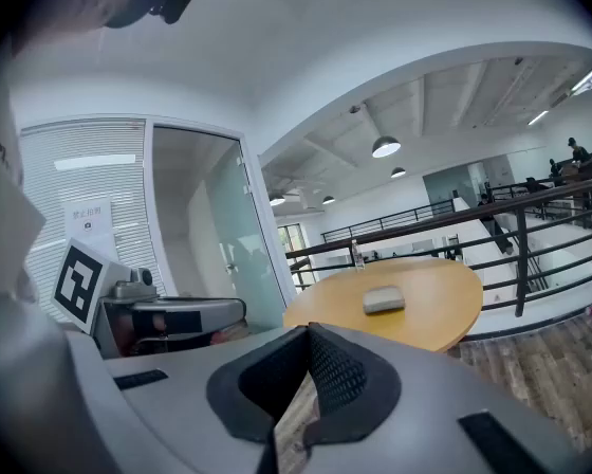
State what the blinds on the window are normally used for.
They are used to control light and give privacy.
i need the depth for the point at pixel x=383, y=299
537 millimetres
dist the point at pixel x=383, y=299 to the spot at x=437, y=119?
6407 millimetres
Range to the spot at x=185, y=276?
1116 millimetres
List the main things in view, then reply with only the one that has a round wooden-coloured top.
Table
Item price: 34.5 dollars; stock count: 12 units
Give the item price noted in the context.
34.5 dollars
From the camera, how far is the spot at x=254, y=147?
1745 millimetres
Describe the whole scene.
A gripper with dark, textured jaws reaches toward a round, light wood-coloured table with a small greyish object on it. Behind it are a glass door, a window with blinds and a dark railing overlooking an open indoor space. Dome-shaped lamps hang from the white ceiling beyond the railing.
